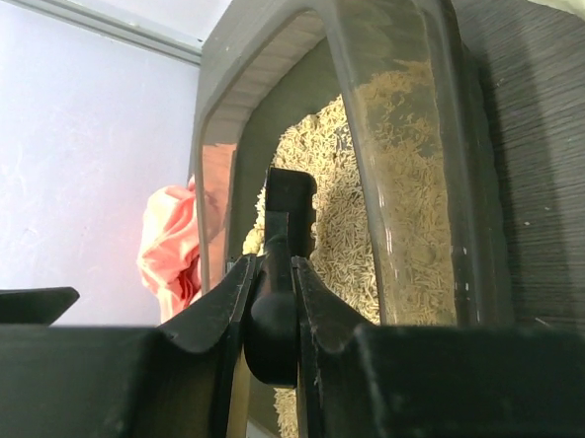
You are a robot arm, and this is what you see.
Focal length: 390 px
Which sits closer to the camera, the crumpled pink cloth at (x=171, y=249) or point (x=254, y=161), in this frame?
[1] the crumpled pink cloth at (x=171, y=249) [2] point (x=254, y=161)
Answer:
2
Distance of the black slotted scoop at (x=291, y=196) from camera < 9 cm?
[1] Yes [2] No
Answer:
2
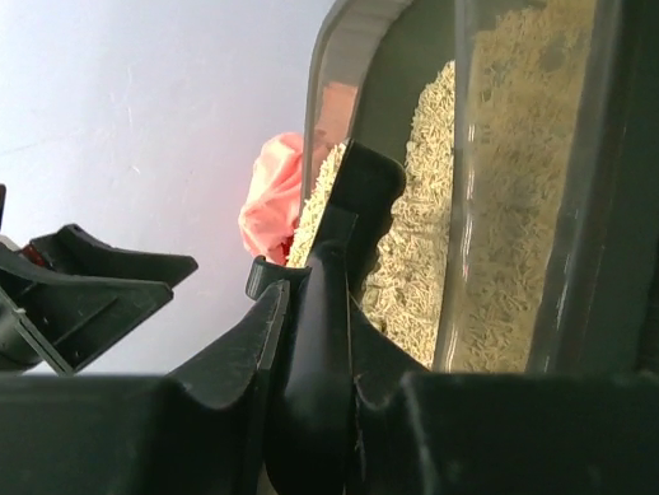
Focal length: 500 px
Which sits closer to the camera, point (x=556, y=353) or point (x=271, y=460), in this frame?
[1] point (x=271, y=460) [2] point (x=556, y=353)
Answer:
1
Distance of the handle at (x=322, y=358) from camera < 16 cm?
[1] No [2] Yes
Answer:
2
